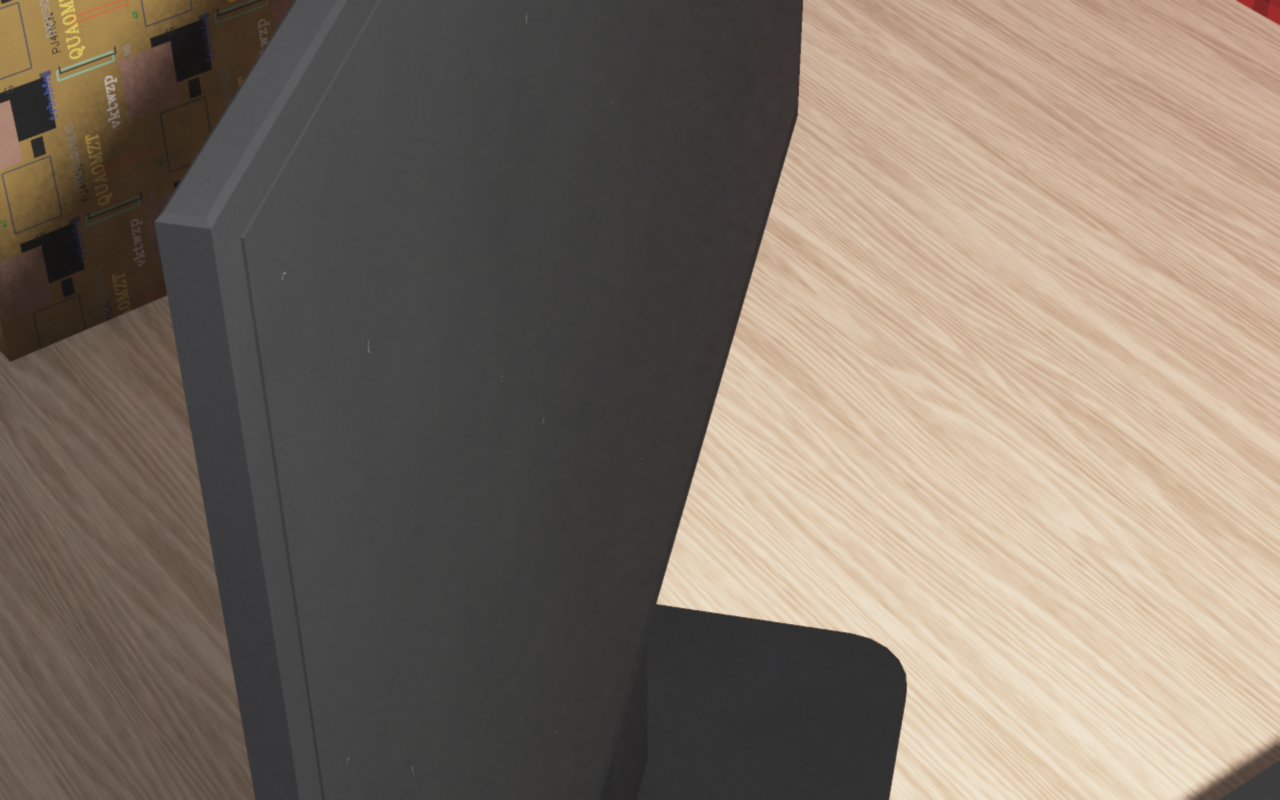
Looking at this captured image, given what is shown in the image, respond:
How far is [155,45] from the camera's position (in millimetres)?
1014

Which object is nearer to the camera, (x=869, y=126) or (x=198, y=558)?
(x=198, y=558)

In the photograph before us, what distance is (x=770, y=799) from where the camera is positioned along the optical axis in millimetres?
847

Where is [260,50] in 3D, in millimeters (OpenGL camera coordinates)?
(-173, 159, -1052)

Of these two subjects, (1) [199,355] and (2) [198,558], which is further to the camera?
(2) [198,558]

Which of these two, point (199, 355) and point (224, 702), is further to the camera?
point (224, 702)

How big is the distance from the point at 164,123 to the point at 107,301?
0.092 meters

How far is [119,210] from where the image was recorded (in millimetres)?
1050

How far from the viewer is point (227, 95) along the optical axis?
3.456 feet

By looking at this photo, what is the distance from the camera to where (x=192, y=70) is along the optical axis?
3.392 ft

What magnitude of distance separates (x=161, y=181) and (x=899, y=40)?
42.9 centimetres

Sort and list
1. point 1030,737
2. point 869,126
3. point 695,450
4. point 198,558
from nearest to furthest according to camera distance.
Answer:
point 695,450 → point 1030,737 → point 198,558 → point 869,126

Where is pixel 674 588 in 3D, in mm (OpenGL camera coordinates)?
(14, -77, -944)

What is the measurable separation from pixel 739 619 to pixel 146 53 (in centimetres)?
36.4

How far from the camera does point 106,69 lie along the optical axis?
1.005 meters

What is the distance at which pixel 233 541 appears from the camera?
1.141 feet

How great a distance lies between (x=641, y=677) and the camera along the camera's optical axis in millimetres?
818

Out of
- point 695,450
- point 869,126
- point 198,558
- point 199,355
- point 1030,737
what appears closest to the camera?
point 199,355

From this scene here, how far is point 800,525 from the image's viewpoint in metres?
0.972

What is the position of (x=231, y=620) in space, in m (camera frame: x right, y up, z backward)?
(-0.064, -0.034, -0.360)

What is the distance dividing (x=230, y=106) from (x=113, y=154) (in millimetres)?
727

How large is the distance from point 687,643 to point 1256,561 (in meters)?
0.243

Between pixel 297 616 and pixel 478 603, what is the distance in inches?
5.11
